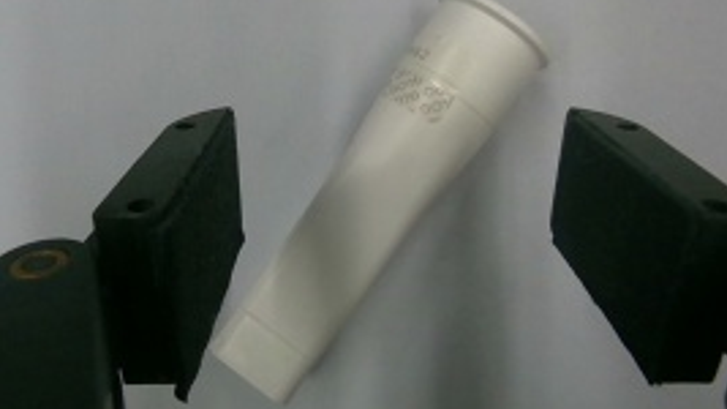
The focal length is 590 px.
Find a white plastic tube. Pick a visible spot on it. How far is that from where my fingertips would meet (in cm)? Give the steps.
Where the fingertips would meet: at (409, 188), depth ≈ 11.2 cm
White plastic tube: at (475, 58), depth ≈ 11.2 cm
Ahead = object depth - fingertip depth = 11.2 - 11.2 = 0.0 cm
Right of the fingertips ≈ 1.3 cm
Down from the fingertips ≈ -2.4 cm
Distance = √(ahead² + right² + down²) = √(0.0² + 1.3² + (-2.4)²) = 2.7 cm
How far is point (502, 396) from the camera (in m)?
0.134
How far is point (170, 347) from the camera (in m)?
0.073
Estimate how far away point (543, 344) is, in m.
0.133
